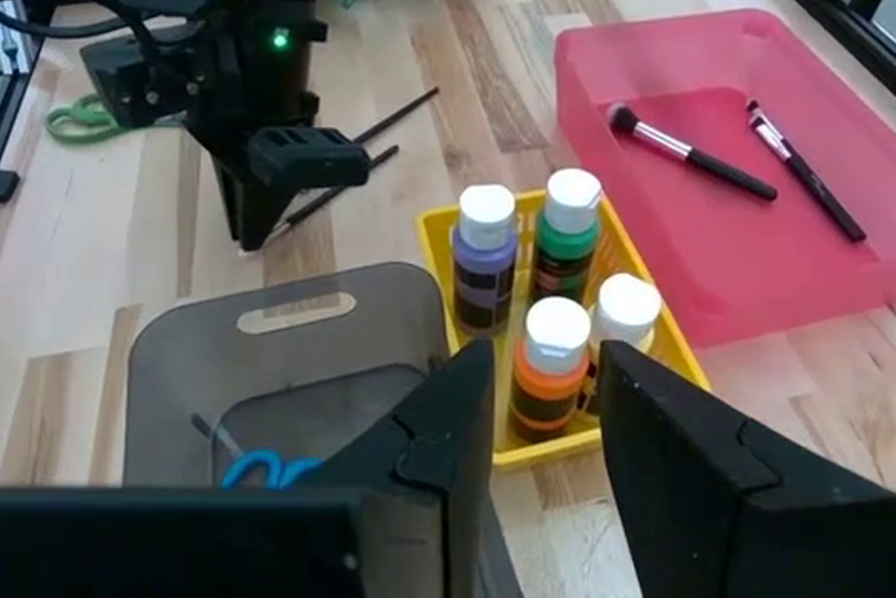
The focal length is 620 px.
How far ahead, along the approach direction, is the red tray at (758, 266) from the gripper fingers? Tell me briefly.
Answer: Something like 11.4 inches.
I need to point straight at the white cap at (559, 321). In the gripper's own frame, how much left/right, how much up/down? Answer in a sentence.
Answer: Shift 0.7 inches right and 2.4 inches down.
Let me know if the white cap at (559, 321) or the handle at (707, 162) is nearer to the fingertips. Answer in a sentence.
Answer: Closest is the white cap.
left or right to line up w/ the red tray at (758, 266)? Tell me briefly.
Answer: My answer: right.
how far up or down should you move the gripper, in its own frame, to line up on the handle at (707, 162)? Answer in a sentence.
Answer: Move 1.5 inches down.
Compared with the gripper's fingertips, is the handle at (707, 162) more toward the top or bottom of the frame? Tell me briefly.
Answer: The handle at (707, 162) is nearer the top of the frame than the gripper's fingertips.
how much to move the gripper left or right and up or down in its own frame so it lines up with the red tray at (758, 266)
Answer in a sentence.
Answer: Move 6.6 inches right and 3.7 inches down.
